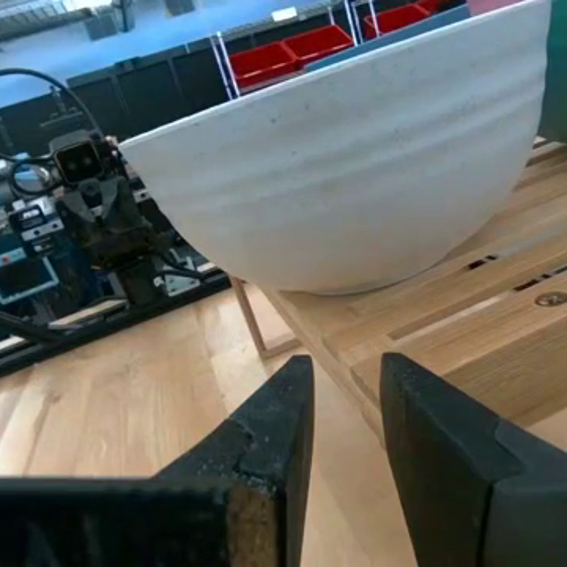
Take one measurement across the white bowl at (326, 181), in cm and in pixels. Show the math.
Actual span: about 11.1 cm
Edges: (183, 235), (539, 112)
Span in the image = sqrt((539 - 183)^2 + (235 - 112)^2) = 377 px
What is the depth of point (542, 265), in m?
0.150
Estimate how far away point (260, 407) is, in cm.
7.9
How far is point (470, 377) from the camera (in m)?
0.120
